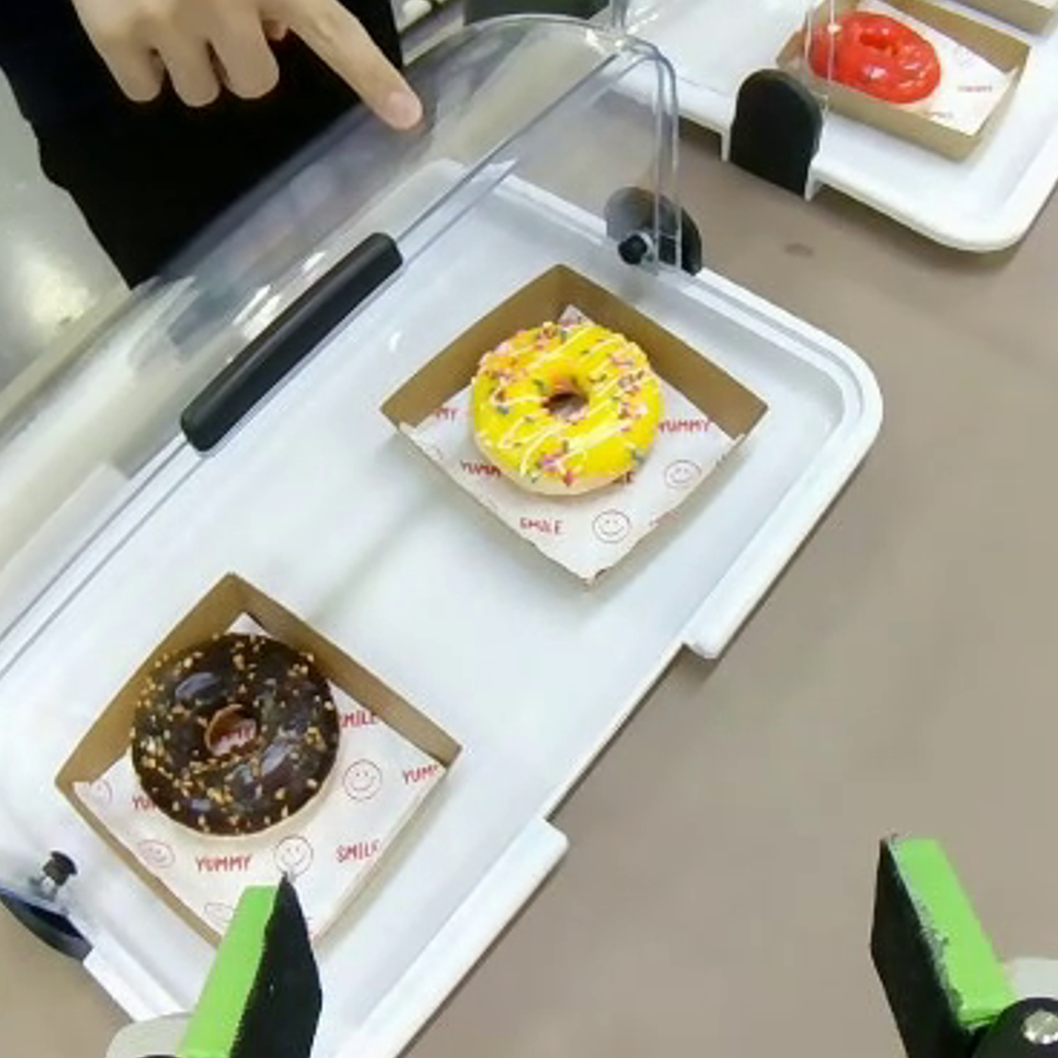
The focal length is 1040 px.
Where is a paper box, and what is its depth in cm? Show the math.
Position in the image: (596, 530)
Opposite edges: (475, 325), (681, 505)
Size in pixels = √((681 - 475)² + (505 - 325)²) = 274 px
Physical size ≈ 13.9 cm
Depth = focal length · physical size / size in pixels = 1040 · 13.9 / 274 = 52.8 cm
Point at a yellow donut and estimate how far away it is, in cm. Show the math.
Position in the image: (570, 392)
Opposite edges: (472, 406), (662, 406)
Size in pixels = 662 - 472 = 190 px
Physical size ≈ 9.1 cm
Depth = focal length · physical size / size in pixels = 1040 · 9.1 / 190 = 49.8 cm
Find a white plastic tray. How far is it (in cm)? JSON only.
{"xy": [314, 501], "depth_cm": 50.9}
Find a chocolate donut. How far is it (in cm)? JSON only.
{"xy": [237, 711], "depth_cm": 43.1}
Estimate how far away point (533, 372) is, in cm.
50.1
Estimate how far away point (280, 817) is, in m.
0.420
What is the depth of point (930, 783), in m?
0.440
